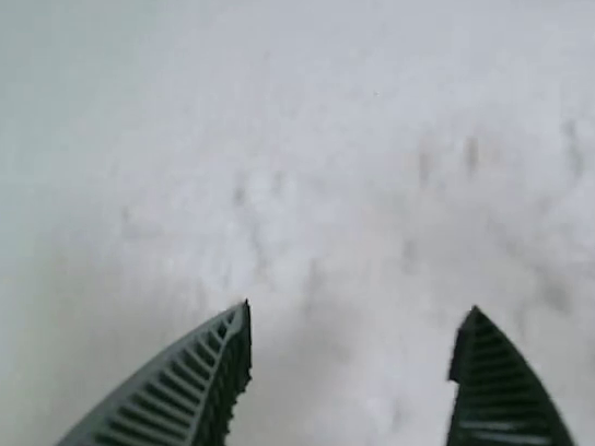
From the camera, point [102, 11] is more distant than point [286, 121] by 6 centimeters.
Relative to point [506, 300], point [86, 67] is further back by 9 centimeters.
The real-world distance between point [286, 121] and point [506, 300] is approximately 11 centimeters.
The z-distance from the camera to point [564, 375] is 16 centimeters.
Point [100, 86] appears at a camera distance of 25 centimeters.
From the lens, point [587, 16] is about 22 centimeters away.
